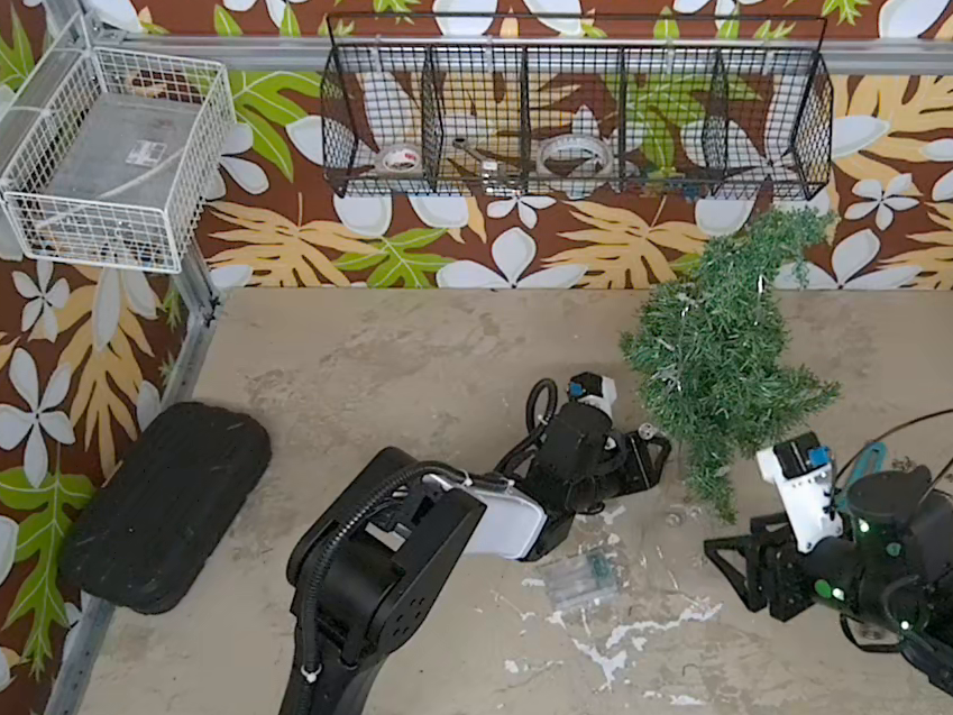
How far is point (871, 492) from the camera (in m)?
0.605
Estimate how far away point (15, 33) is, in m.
0.844
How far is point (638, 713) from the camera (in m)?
0.861
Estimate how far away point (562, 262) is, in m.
1.238
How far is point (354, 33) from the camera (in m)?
0.949
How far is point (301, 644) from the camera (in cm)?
59.8
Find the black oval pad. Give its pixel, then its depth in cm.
(150, 526), 91.8 cm
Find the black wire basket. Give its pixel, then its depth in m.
(432, 101), 0.981 m
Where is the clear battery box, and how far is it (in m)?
(595, 578), 0.943 m
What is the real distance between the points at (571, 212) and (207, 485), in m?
0.595
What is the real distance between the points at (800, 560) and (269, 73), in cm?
81.7
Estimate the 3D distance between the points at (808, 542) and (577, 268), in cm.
66.2
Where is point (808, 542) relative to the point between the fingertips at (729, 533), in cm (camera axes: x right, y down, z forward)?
4.7, -1.0, -9.2
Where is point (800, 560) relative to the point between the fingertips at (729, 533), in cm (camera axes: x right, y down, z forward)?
3.9, 0.4, -9.7
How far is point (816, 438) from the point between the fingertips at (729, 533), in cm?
14.2
